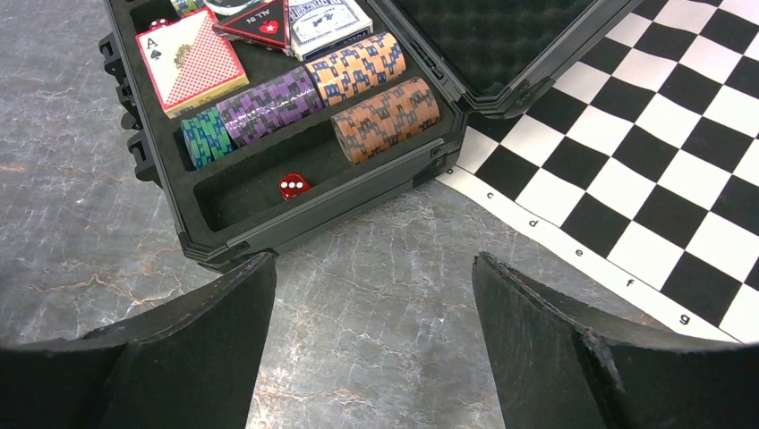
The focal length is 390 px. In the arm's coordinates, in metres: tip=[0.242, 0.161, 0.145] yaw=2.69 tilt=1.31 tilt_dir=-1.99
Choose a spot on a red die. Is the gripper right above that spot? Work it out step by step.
Red die: pixel (294, 185)
Where the gripper would land: (400, 318)
Offset right in the picture ≈ -0.065 m
Offset up in the picture ≈ 0.080 m
Picture right, in the arm's axes = (cos(yaw), sin(yaw)) = (cos(2.69), sin(2.69)) = (-0.900, 0.436)
Picture up, in the arm's axes = (-sin(yaw), cos(yaw)) = (-0.436, -0.900)
Move = offset right × picture right + offset up × picture up = -0.065 × (-0.900, 0.436) + 0.080 × (-0.436, -0.900) = (0.024, -0.100) m
Goal = tip + move = (0.242, 0.161) + (0.024, -0.100) = (0.266, 0.061) m
Length of the move = √(0.024² + (-0.100)²) = 0.103 m
Lined up (within 0.02 m)? 0.103 ≥ 0.02, so no
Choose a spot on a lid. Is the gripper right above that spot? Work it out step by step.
Lid: pixel (489, 37)
Where the gripper would land: (400, 318)
Offset right in the picture ≈ 0.075 m
Offset up in the picture ≈ 0.190 m
Picture right, in the arm's axes = (cos(yaw), sin(yaw)) = (cos(2.69), sin(2.69)) = (-0.900, 0.436)
Picture up, in the arm's axes = (-sin(yaw), cos(yaw)) = (-0.436, -0.900)
Move = offset right × picture right + offset up × picture up = 0.075 × (-0.900, 0.436) + 0.190 × (-0.436, -0.900) = (-0.150, -0.138) m
Goal = tip + move = (0.242, 0.161) + (-0.150, -0.138) = (0.092, 0.023) m
Length of the move = √((-0.150)² + (-0.138)²) = 0.204 m
Lined up (within 0.02 m)? 0.204 ≥ 0.02, so no
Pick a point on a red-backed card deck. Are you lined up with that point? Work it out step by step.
Red-backed card deck: pixel (196, 71)
Where the gripper would land: (400, 318)
Offset right in the picture ≈ -0.144 m
Offset up in the picture ≈ 0.173 m
Picture right, in the arm's axes = (cos(yaw), sin(yaw)) = (cos(2.69), sin(2.69)) = (-0.900, 0.436)
Picture up, in the arm's axes = (-sin(yaw), cos(yaw)) = (-0.436, -0.900)
Move = offset right × picture right + offset up × picture up = -0.144 × (-0.900, 0.436) + 0.173 × (-0.436, -0.900) = (0.054, -0.218) m
Goal = tip + move = (0.242, 0.161) + (0.054, -0.218) = (0.296, -0.057) m
Length of the move = √(0.054² + (-0.218)²) = 0.225 m
Lined up (within 0.02 m)? 0.225 ≥ 0.02, so no
